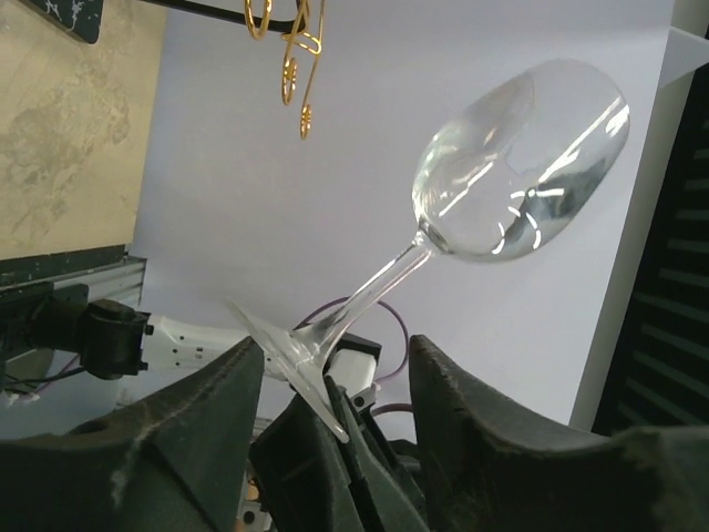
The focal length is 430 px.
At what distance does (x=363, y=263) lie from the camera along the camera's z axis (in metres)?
0.847

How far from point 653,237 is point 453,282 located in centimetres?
170.0

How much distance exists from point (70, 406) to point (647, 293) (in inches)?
91.49

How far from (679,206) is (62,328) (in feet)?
7.448

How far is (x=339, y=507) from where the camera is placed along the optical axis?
0.183m

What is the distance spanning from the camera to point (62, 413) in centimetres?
66.8

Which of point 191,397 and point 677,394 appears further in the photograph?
point 677,394

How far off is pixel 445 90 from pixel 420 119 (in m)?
0.073

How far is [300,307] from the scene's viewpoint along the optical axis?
85.3cm

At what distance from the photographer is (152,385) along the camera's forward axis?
86.2 cm

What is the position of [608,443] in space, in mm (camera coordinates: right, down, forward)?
(23, 16, 39)

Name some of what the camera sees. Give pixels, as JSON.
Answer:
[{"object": "glass", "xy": [521, 166]}]

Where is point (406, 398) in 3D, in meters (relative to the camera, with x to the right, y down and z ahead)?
(0.094, 0.264, 0.884)

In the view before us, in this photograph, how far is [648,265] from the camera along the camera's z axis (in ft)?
6.765

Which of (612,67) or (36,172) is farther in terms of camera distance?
(612,67)

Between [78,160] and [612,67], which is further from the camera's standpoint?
[612,67]

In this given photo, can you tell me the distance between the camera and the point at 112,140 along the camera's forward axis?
2.135 feet

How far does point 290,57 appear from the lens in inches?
16.36
